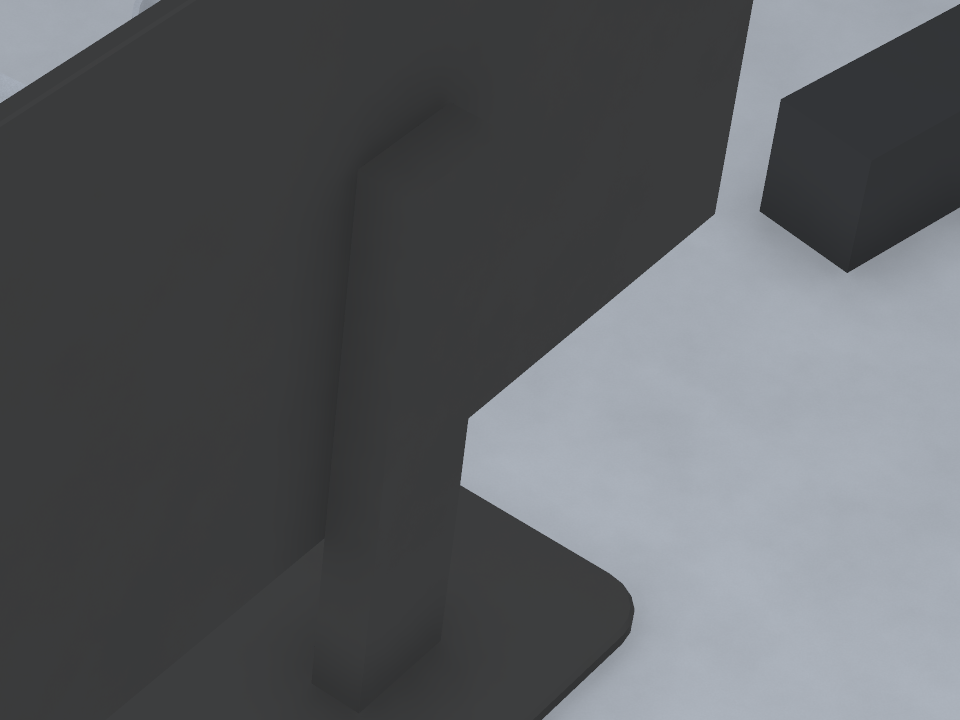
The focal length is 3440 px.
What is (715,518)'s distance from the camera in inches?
60.01

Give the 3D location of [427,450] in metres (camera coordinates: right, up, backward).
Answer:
(-0.020, -0.035, -1.337)

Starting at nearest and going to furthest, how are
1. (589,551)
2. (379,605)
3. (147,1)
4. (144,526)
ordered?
(144,526) < (379,605) < (589,551) < (147,1)

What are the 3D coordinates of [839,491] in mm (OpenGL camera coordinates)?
(161, -59, -1545)

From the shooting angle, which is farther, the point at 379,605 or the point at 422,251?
the point at 379,605

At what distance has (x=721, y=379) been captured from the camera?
1594mm

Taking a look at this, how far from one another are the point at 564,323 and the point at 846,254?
24.6cm

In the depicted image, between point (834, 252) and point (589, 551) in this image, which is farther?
point (834, 252)

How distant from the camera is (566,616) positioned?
145.6 centimetres

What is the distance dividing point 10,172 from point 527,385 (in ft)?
1.822

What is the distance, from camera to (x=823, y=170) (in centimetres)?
164.3

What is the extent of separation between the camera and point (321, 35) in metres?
1.171

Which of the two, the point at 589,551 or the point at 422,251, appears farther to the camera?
the point at 589,551

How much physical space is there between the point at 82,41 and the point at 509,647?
46.5 centimetres

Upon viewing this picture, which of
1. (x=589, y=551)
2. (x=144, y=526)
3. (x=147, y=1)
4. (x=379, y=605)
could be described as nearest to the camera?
(x=144, y=526)

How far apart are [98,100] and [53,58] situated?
665mm

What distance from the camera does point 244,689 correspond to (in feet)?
4.618

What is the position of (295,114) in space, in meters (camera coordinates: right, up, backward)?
(-0.063, 0.084, -1.182)

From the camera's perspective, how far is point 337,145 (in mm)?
1217

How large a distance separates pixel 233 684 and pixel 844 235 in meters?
0.415

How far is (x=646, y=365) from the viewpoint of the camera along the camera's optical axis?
5.239 feet

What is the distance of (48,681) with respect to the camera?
122.8cm

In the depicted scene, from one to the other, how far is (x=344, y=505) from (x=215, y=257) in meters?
0.186
